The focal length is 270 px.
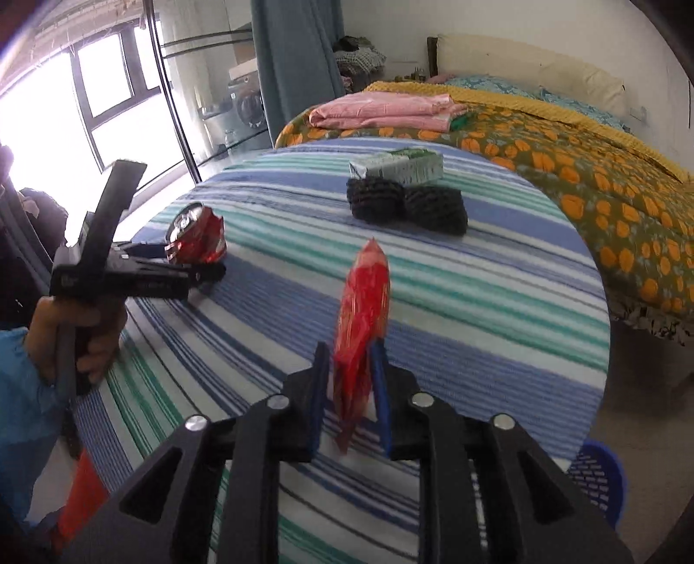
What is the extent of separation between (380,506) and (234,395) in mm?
111

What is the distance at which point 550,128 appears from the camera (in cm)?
54.7

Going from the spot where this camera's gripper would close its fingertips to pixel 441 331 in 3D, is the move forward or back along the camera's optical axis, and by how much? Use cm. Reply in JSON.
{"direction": "forward", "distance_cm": 3.8}

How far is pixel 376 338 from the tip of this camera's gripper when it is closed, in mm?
20

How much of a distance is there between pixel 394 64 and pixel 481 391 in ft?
8.97

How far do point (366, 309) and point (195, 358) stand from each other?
139 millimetres

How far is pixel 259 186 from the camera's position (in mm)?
388

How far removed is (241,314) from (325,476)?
13.8 cm

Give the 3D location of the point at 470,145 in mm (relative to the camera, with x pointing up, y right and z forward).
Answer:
(276, 241, 429)

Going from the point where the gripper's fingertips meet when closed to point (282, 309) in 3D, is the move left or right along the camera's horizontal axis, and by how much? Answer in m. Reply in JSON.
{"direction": "left", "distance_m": 0.050}

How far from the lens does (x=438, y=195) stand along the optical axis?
0.23 m

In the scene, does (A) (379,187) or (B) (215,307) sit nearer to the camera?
(B) (215,307)

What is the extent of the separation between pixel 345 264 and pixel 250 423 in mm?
176

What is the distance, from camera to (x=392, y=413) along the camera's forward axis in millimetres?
70

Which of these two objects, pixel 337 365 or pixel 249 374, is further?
pixel 249 374

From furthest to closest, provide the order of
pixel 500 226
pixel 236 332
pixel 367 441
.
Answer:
pixel 500 226, pixel 236 332, pixel 367 441

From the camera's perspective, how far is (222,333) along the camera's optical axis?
189 millimetres

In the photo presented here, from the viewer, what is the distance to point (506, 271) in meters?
0.20

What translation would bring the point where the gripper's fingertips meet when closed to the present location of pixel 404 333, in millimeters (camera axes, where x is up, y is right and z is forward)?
(6, 37, 42)

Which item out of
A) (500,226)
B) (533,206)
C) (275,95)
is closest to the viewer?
(500,226)

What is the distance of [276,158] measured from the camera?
0.49 m

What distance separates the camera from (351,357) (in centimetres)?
11.8

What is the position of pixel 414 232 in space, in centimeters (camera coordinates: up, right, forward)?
(5.2, 6.5, 24.9)

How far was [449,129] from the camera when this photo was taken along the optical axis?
465 mm

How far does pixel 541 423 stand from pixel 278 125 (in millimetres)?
2007

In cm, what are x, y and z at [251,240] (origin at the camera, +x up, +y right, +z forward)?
(5.1, -10.5, 27.7)
